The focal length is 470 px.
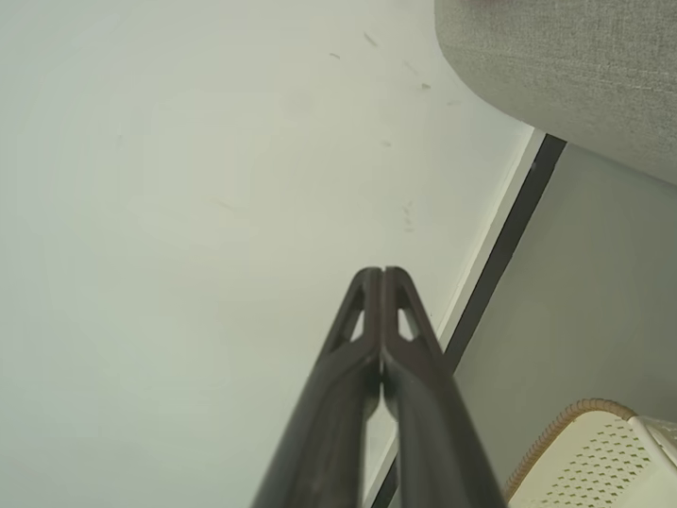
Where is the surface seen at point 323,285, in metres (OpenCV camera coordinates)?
(-0.023, 0.050, 0.731)

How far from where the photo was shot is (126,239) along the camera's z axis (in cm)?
66.8

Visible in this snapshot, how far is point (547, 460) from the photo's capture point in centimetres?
43.7

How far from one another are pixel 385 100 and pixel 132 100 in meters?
0.31

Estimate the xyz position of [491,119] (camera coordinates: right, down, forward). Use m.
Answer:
(0.217, -0.193, 0.632)

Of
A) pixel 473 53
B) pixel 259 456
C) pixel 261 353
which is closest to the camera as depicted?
pixel 473 53

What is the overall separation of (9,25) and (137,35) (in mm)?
132

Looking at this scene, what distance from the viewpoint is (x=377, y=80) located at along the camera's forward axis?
23.58 inches

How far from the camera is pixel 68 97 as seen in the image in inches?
22.80

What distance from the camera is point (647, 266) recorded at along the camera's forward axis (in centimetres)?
50.0

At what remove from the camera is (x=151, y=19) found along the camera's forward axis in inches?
21.65

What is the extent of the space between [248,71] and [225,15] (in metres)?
0.06

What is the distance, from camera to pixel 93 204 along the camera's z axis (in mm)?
642

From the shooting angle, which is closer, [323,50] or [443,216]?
[323,50]

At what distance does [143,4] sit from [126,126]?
0.14 meters

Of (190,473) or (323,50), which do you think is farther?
(190,473)

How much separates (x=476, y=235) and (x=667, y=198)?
283 millimetres

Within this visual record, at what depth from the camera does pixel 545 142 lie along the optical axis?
25.27 inches

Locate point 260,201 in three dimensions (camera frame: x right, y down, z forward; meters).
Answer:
(-0.108, -0.073, 0.660)

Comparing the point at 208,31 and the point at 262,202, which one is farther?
the point at 262,202

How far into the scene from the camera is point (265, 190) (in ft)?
2.14

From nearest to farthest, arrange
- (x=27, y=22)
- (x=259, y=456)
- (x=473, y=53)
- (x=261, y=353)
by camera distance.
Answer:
(x=473, y=53), (x=27, y=22), (x=261, y=353), (x=259, y=456)

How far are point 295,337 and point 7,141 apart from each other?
46.1 cm
